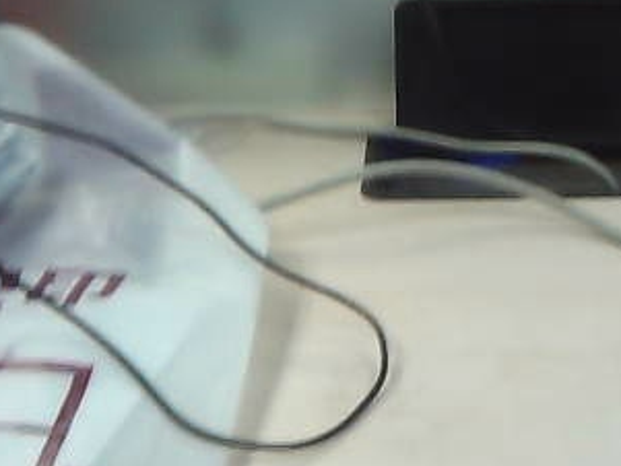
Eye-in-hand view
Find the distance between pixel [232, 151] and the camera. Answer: 0.608 m
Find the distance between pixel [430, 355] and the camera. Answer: 0.389 m
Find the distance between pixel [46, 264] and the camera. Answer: 0.418 m
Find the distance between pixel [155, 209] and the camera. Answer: 0.444 m
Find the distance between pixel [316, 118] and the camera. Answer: 0.652 m
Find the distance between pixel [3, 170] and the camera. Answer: 0.442 m
